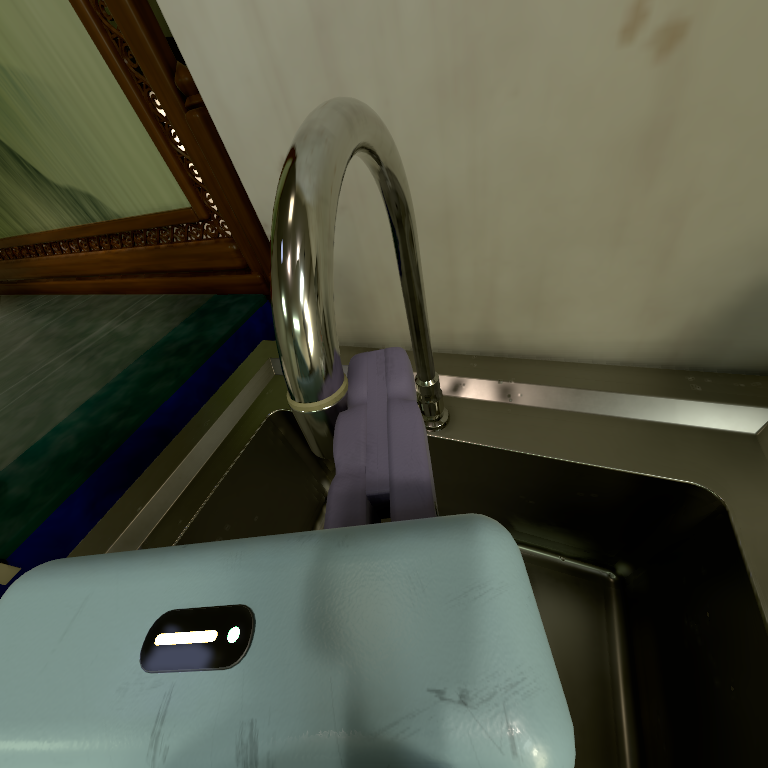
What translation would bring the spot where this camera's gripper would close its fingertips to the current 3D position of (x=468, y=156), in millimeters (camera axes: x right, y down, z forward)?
(77, -194, 156)

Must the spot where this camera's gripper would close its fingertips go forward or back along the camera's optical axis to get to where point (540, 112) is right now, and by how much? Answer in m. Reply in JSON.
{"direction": "forward", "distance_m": 0.120}

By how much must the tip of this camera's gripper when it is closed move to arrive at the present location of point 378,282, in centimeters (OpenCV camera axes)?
(-0.5, -12.5, 28.5)

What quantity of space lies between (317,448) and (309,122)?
107mm

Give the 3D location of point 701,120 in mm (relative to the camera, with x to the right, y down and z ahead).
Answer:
(219, -182, 215)

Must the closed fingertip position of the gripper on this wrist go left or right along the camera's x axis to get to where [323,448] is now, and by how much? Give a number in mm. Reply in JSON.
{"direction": "left", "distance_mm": 19}

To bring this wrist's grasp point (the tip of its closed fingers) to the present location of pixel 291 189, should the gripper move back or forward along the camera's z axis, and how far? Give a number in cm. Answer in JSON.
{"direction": "back", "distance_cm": 3.0}

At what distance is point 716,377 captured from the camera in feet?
1.073

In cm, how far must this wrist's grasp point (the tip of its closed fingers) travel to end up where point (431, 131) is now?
26.5

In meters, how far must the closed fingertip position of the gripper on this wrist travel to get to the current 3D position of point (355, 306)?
0.347

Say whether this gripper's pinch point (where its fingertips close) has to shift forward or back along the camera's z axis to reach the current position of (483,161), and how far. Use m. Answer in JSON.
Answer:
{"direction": "forward", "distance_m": 0.154}

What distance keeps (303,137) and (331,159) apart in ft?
0.035

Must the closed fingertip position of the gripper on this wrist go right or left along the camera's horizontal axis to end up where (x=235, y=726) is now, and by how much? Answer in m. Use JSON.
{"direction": "left", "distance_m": 0.018}

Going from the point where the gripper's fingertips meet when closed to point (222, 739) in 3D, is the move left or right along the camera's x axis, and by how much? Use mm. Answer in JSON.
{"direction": "left", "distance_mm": 19}

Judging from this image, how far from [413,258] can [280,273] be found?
16.8 cm

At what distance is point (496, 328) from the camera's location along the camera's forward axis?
0.393 meters

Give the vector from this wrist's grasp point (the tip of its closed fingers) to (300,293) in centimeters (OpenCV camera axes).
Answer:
(-2.1, -1.9, -3.1)

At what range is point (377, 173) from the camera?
0.579 ft

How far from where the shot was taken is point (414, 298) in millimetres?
258

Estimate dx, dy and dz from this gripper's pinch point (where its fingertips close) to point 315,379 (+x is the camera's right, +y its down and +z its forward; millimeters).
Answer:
(-19, 5, -25)
